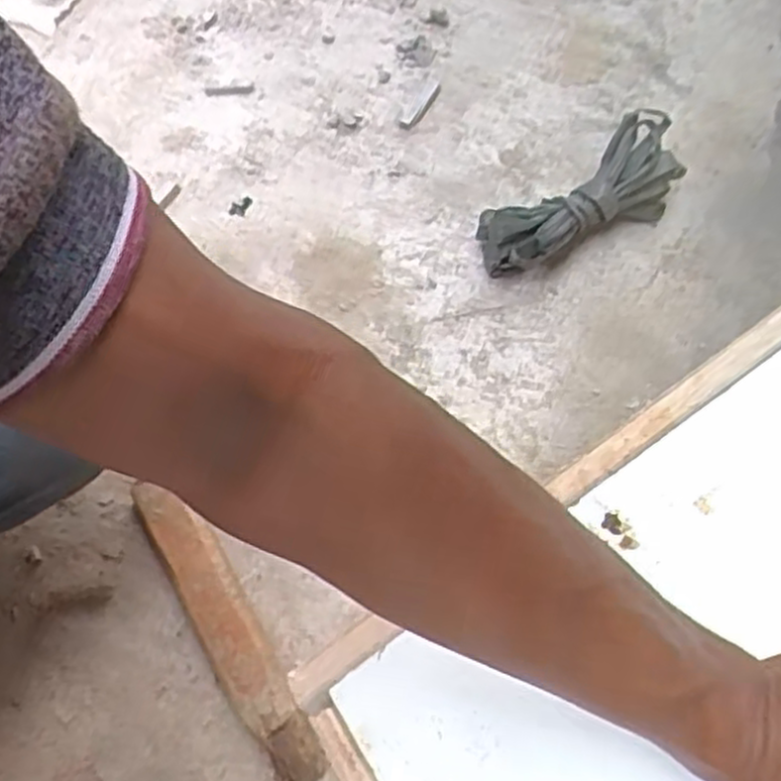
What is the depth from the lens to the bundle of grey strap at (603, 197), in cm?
62.9
